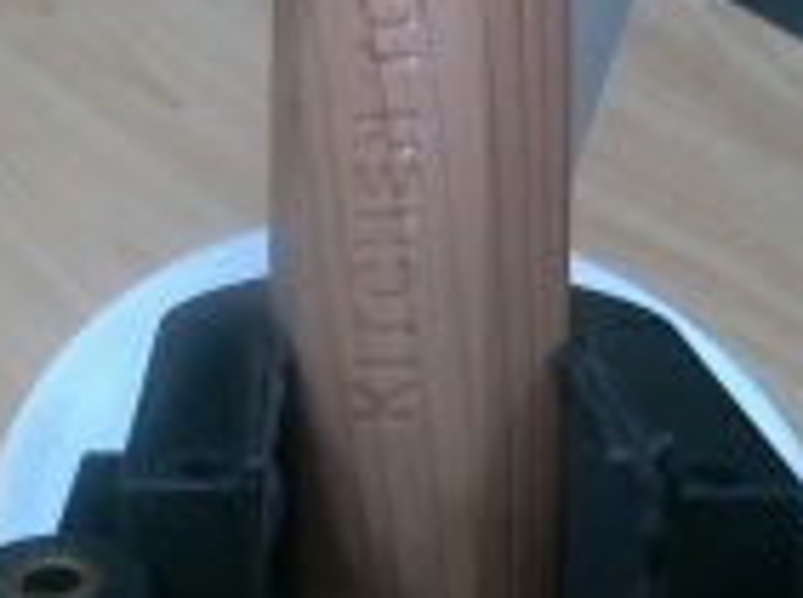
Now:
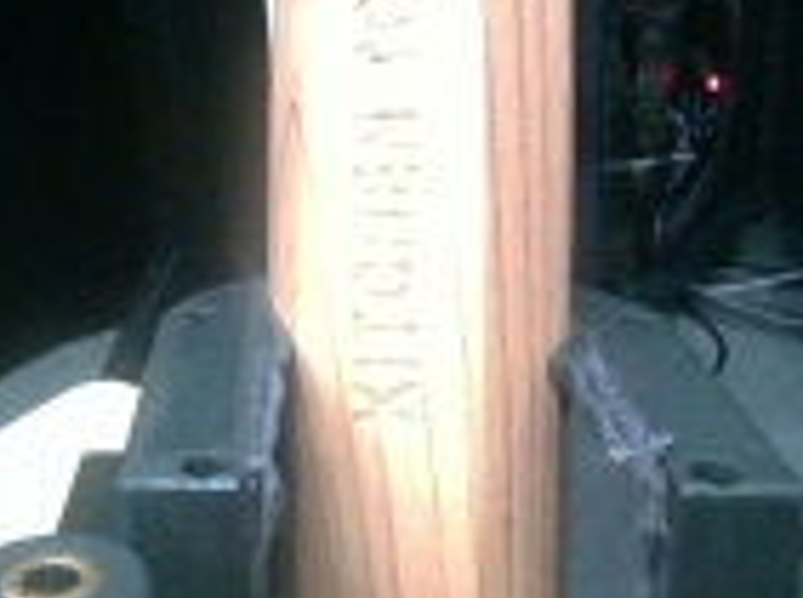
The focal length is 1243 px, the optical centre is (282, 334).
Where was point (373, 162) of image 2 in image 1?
moved
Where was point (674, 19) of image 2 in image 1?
out of view
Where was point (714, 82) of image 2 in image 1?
out of view
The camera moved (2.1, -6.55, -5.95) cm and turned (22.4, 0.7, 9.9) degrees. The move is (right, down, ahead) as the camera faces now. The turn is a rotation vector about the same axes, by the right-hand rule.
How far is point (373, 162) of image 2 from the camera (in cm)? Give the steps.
Match in image 1: it moved, so can't triangulate
Depth ≈ 8.8 cm
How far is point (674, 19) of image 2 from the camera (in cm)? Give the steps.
Match in image 1: out of view, so can't triangulate
Depth ≈ 196.6 cm
